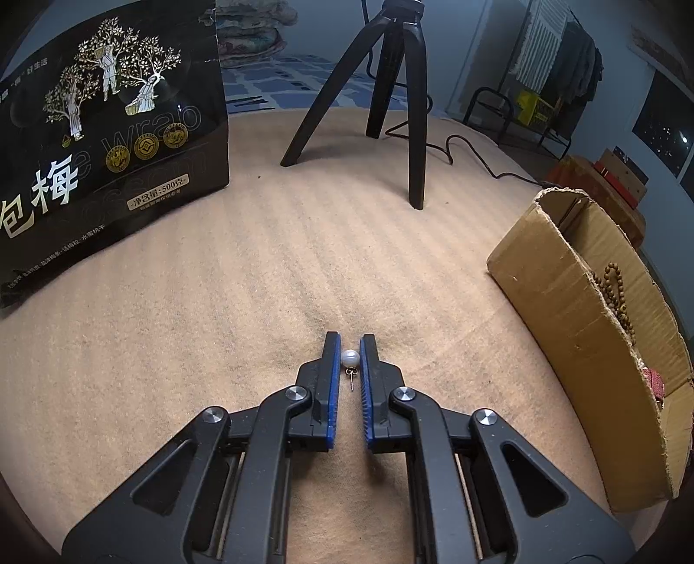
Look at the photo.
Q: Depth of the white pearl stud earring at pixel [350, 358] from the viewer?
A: 0.113 m.
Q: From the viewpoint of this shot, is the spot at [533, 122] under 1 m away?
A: Nope.
